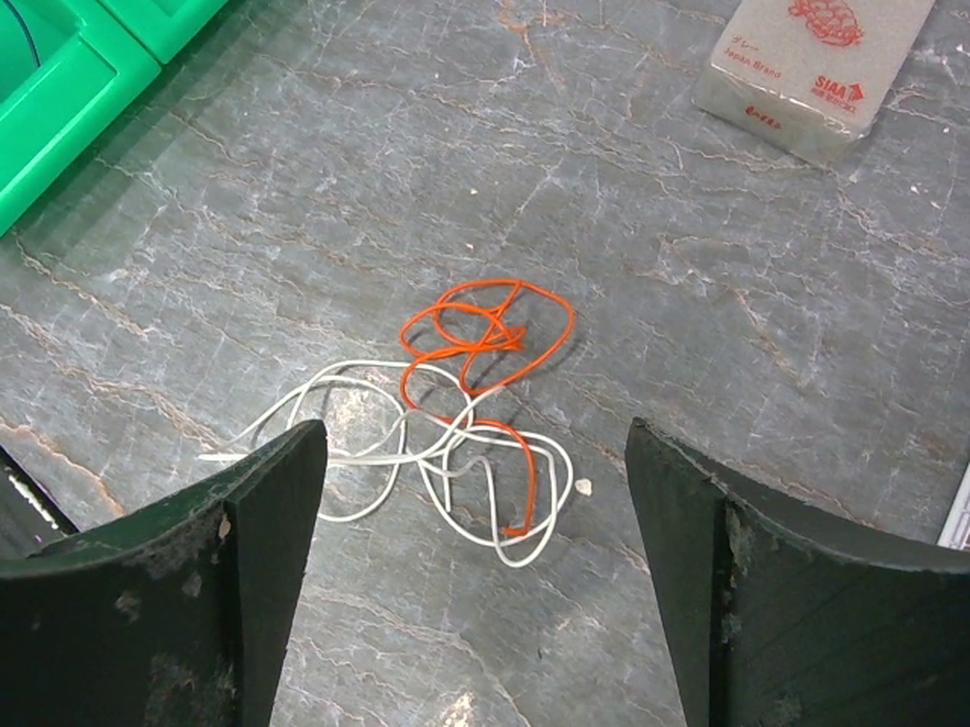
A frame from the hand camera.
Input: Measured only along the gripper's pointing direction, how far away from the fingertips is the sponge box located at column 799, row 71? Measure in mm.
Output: 159 mm.
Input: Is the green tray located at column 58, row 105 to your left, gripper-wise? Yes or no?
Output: Yes.
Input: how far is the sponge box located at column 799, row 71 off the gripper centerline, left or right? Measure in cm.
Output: 13 cm right.
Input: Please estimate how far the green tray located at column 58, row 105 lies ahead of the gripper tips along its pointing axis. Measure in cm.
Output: 15 cm.
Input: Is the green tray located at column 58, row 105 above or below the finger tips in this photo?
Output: Above.
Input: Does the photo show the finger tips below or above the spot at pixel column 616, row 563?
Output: Above.
